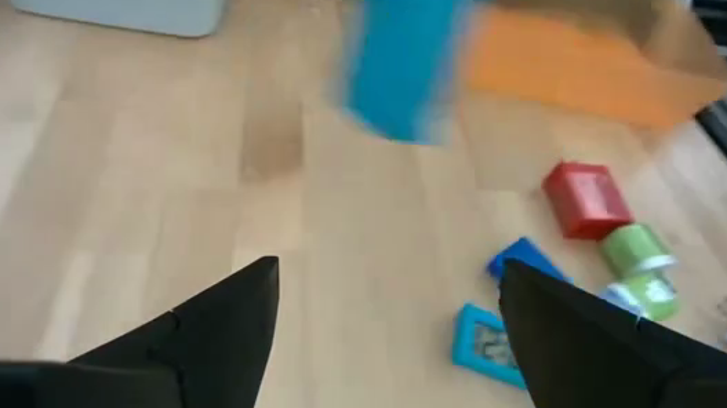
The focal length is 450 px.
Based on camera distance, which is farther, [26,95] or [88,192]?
[26,95]

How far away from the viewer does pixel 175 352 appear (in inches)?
2.37

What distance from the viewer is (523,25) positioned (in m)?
0.548

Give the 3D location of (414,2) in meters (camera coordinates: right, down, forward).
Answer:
(0.013, -0.052, 0.115)

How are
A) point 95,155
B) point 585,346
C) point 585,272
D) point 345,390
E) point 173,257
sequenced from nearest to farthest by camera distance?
1. point 585,346
2. point 345,390
3. point 173,257
4. point 95,155
5. point 585,272

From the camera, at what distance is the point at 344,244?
30.3 centimetres

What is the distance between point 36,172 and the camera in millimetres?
287

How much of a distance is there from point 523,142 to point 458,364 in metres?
0.226

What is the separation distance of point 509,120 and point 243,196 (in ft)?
0.850

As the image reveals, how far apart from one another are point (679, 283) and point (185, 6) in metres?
0.454

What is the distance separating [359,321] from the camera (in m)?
0.272

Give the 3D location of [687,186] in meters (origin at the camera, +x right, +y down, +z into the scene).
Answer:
(0.296, -0.016, 0.415)

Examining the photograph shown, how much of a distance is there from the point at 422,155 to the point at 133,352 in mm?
327

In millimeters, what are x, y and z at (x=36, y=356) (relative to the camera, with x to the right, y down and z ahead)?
(-169, 79, 223)

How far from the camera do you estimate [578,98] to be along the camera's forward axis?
438 millimetres

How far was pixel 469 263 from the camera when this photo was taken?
0.314 meters

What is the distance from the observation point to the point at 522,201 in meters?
0.361

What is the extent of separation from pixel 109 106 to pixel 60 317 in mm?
171

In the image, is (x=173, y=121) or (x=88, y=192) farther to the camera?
(x=173, y=121)

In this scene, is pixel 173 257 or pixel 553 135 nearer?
pixel 173 257

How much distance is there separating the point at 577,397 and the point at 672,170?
436 millimetres

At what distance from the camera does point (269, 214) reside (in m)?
0.305

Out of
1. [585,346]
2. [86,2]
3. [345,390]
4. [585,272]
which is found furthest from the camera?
[86,2]
